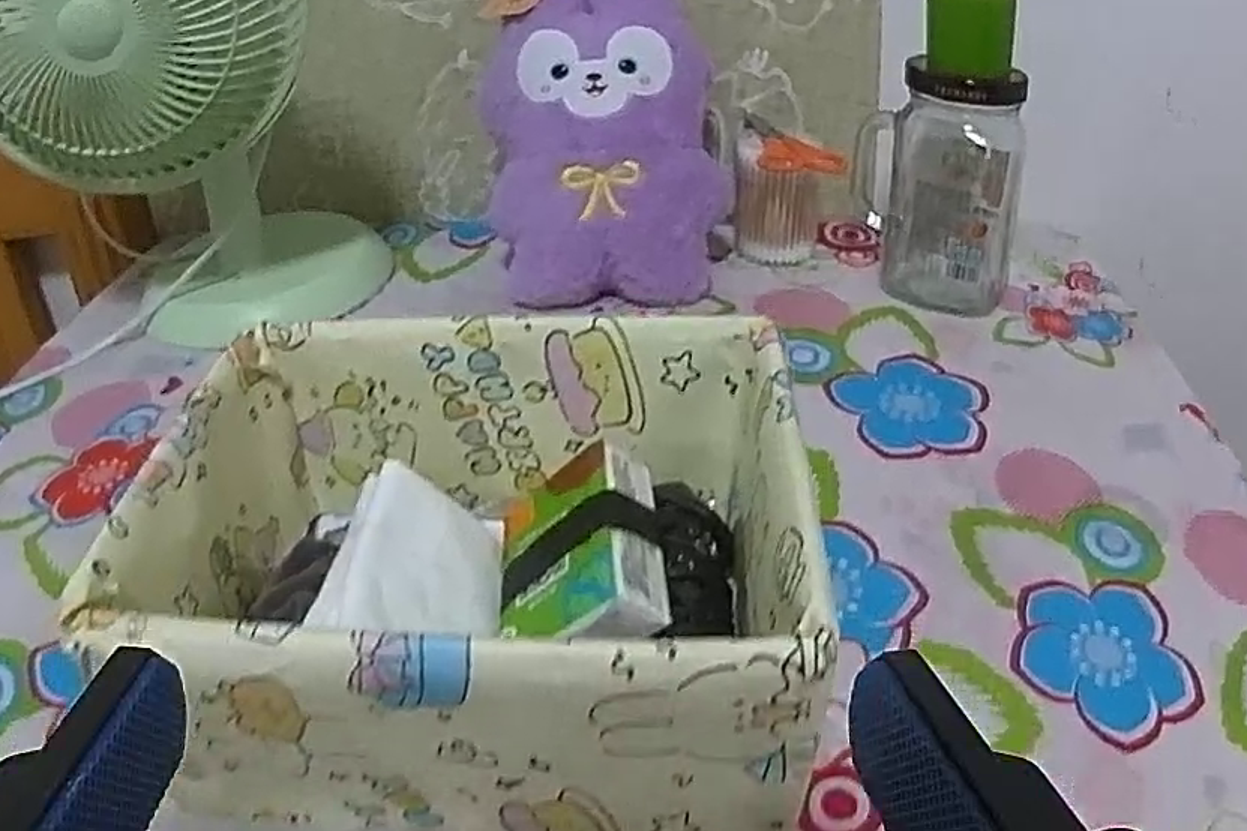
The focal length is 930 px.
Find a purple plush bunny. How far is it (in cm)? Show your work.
Position in the image: (609, 191)
Opposite edges: (496, 143), (701, 127)
Apparent span = √((701 - 496)² + (143 - 127)²) = 206 px
Real span ≈ 12.1 cm
Distance = focal length · real span / apparent span = 930 · 12.1 / 206 = 54.6 cm
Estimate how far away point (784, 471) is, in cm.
24.5
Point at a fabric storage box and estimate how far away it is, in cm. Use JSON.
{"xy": [551, 746], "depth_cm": 21.1}
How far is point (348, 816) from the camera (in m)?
0.242
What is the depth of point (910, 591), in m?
0.324
